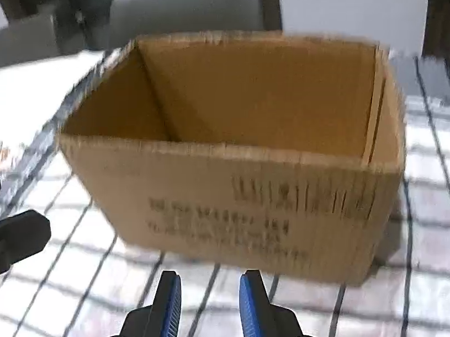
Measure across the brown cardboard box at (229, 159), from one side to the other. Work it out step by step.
Real size ≈ 20.0 cm
Edges: (220, 262), (242, 34)
Apparent size = sqrt((242 - 220)^2 + (262 - 34)^2) = 229 px
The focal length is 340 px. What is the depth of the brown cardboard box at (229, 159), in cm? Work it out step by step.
Distance = focal length * real size / apparent size = 340 * 20.0 / 229 = 29.7 cm
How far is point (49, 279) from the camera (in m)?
0.332
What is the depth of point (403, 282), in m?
0.257
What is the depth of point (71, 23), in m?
1.691
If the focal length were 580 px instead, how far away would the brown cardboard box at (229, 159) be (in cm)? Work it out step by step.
Distance = focal length * real size / apparent size = 580 * 20.0 / 229 = 50.7 cm
